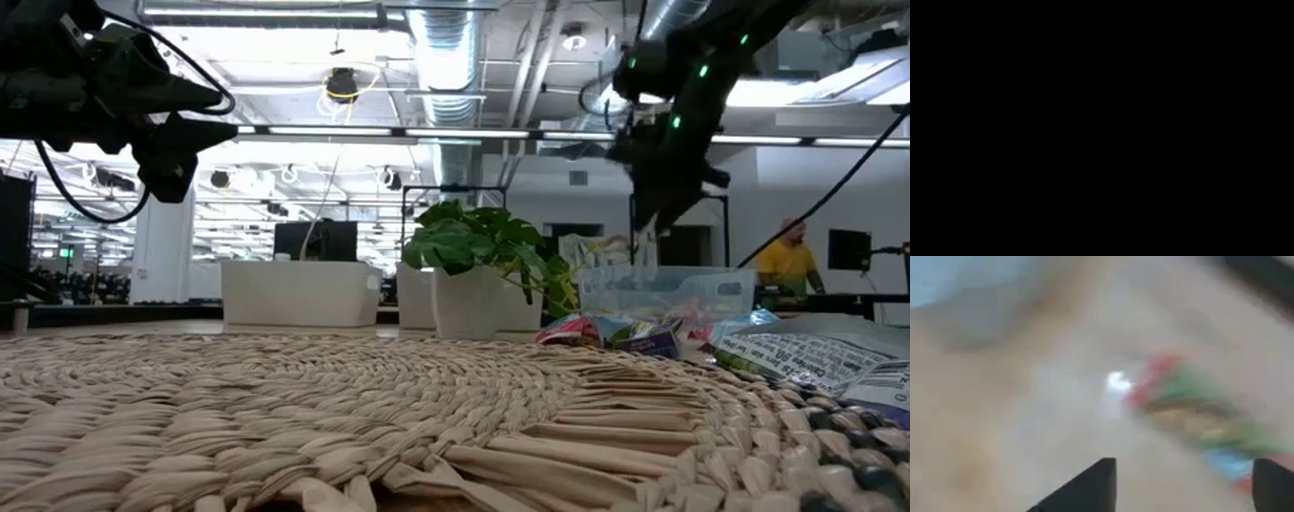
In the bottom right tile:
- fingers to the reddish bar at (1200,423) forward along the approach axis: 0.138 metres.
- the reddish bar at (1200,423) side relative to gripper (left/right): Right.
